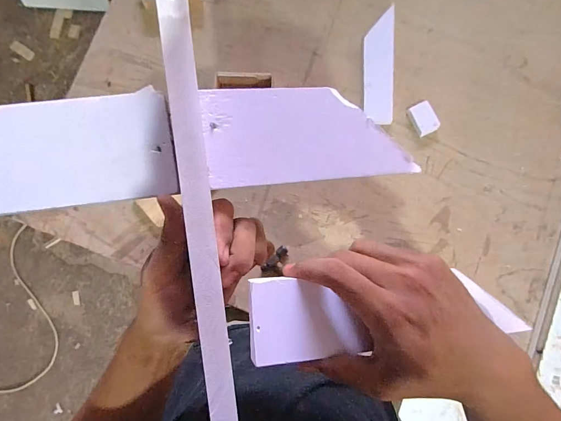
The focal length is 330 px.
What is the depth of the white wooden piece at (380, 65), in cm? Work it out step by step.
Opposite edges: (384, 12), (383, 126)
Real size ≈ 23.2 cm
Apparent size = √((384 - 383)² + (126 - 12)²) = 114 px
Distance = focal length × real size / apparent size = 330 × 23.2 / 114 = 67.2 cm
